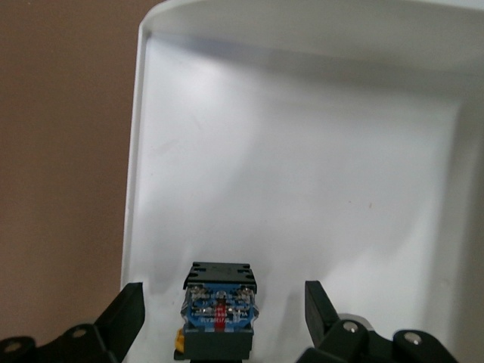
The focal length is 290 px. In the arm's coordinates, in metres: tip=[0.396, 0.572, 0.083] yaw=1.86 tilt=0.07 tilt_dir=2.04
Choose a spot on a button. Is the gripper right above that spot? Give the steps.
Button: pixel (220, 310)
Spot straight below the gripper: (224, 289)
Offset right in the picture ≈ -0.002 m
Offset up in the picture ≈ 0.003 m
Picture right, in the arm's axes = (cos(yaw), sin(yaw)) = (cos(1.86), sin(1.86)) = (-0.285, 0.958)
Picture up, in the arm's axes = (-sin(yaw), cos(yaw)) = (-0.958, -0.285)
Move = offset right × picture right + offset up × picture up = -0.002 × (-0.285, 0.958) + 0.003 × (-0.958, -0.285) = (-0.002, -0.003) m
Target = tip + move = (0.396, 0.572) + (-0.002, -0.003) = (0.394, 0.569) m
Distance to move = √((-0.002)² + (-0.003)²) = 0.004 m
Lined up (within 0.02 m)? 0.004 < 0.02, so yes
